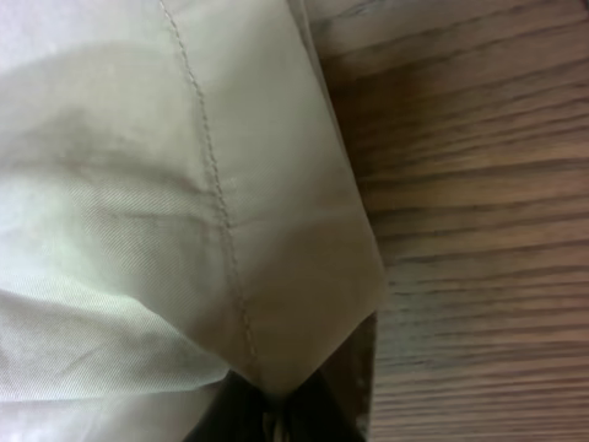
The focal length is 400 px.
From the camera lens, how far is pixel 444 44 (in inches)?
4.35

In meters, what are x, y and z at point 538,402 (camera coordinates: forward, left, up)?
(0.156, -0.093, -0.069)

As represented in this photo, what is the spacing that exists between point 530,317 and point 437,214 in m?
0.05

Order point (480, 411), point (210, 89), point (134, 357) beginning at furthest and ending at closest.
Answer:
point (480, 411) > point (134, 357) > point (210, 89)

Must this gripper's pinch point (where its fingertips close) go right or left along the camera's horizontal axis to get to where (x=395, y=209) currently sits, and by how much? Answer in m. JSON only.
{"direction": "right", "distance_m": 0.038}

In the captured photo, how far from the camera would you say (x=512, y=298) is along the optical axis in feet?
0.46

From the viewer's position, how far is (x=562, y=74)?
0.11 metres

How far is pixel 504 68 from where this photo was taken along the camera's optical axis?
11.2cm

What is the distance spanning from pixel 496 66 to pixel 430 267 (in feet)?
0.21

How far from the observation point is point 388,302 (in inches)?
5.67

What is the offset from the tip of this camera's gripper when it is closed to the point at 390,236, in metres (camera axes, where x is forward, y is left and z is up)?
(0.039, -0.037, 0.029)

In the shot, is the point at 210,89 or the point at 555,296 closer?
the point at 210,89

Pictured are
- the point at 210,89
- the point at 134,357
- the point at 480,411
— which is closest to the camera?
the point at 210,89

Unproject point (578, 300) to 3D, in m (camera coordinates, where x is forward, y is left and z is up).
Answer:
(0.138, -0.095, -0.027)

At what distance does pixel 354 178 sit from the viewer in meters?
0.13

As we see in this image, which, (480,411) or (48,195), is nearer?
(48,195)

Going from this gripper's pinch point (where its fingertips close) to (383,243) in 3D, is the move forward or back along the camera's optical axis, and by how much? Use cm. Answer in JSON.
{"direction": "forward", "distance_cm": 4.1}

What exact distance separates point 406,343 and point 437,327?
1.3cm

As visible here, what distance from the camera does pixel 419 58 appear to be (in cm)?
11.2

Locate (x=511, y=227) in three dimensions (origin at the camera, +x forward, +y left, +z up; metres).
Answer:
(0.129, -0.069, -0.002)

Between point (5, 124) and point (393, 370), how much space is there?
161 mm

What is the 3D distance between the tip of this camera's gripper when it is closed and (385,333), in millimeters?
68

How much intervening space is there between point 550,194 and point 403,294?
0.181 feet

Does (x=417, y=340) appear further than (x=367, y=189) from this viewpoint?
Yes

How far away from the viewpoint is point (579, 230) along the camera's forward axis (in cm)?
12.8

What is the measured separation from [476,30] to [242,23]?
6.3 centimetres

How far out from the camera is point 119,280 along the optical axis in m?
0.12
